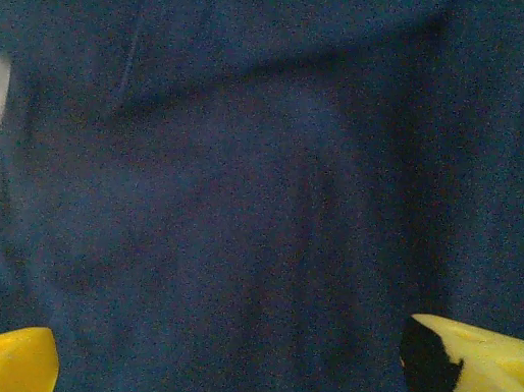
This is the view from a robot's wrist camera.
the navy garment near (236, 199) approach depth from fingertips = 2.9 inches.
